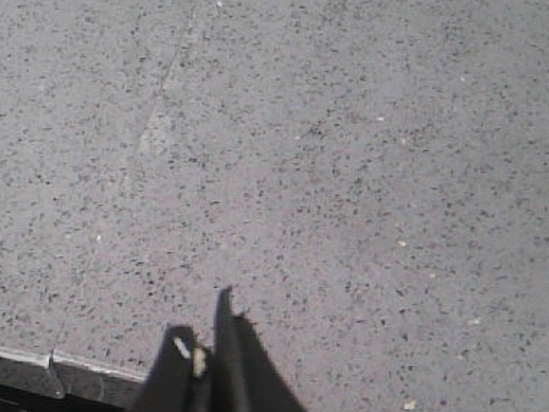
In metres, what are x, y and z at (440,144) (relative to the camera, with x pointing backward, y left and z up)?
(-0.360, -0.081, 0.030)

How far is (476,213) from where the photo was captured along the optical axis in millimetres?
338

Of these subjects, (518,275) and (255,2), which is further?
(255,2)

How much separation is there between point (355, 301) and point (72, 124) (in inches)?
6.42

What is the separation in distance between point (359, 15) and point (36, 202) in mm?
213

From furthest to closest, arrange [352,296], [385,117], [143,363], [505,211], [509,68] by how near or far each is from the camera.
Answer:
[509,68], [385,117], [505,211], [352,296], [143,363]

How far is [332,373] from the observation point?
28.8 cm

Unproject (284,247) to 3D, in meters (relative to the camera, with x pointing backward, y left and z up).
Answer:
(-0.318, -0.004, -0.018)

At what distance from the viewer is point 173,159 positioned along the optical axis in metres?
0.34

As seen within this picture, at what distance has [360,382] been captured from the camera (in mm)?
287

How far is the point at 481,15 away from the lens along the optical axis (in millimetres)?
419

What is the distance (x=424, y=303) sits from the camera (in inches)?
12.17

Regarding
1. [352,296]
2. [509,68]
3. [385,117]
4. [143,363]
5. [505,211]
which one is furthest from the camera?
[509,68]

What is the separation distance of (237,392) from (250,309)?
21.0cm

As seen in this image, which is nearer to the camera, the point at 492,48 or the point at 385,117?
the point at 385,117

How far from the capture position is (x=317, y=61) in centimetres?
38.7

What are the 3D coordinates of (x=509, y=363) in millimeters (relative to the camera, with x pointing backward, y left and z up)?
(-297, -92, -62)

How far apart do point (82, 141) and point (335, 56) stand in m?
0.14

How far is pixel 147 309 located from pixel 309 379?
0.235 feet

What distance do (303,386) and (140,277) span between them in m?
0.08

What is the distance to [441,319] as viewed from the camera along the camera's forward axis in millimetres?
306

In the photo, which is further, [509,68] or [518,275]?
[509,68]

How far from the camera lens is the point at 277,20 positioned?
0.40m
